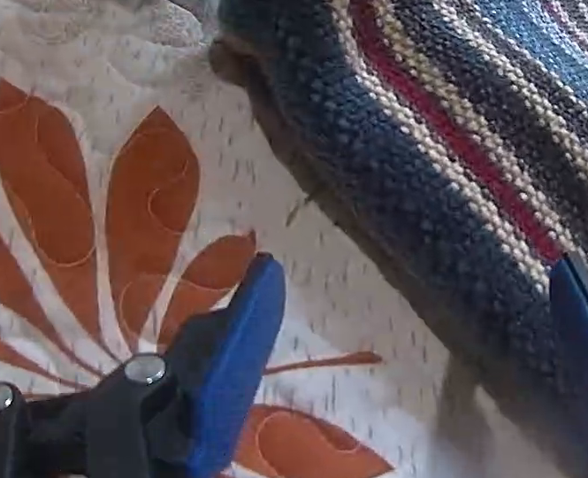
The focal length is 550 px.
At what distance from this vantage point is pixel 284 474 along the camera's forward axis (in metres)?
0.13

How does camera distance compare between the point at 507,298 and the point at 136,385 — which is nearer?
the point at 136,385

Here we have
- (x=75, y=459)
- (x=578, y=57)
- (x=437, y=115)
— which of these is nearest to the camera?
(x=75, y=459)

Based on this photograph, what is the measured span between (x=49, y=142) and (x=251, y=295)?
0.258 feet

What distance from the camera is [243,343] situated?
0.316 ft

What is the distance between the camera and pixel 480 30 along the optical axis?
0.578 feet

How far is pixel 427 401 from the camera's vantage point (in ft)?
0.48

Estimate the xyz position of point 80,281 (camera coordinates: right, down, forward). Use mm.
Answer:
(-55, 13, 132)

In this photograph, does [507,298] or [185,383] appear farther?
[507,298]

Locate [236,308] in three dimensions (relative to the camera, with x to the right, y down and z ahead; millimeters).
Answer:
(-11, 13, 102)

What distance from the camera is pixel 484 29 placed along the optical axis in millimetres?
177

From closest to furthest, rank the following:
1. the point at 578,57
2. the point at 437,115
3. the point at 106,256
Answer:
the point at 106,256, the point at 437,115, the point at 578,57

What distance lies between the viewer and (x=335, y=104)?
15.0 centimetres

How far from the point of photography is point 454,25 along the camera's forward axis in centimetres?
17.2

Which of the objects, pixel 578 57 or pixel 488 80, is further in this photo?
pixel 578 57

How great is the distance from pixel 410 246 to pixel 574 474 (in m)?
0.09

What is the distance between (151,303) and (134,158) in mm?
42

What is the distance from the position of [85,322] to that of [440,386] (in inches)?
3.84

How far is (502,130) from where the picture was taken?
159 mm

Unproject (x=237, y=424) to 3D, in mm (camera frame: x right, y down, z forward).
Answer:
(-11, 31, 89)

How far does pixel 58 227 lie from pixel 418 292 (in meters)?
0.10

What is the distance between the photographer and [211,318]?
0.10 meters
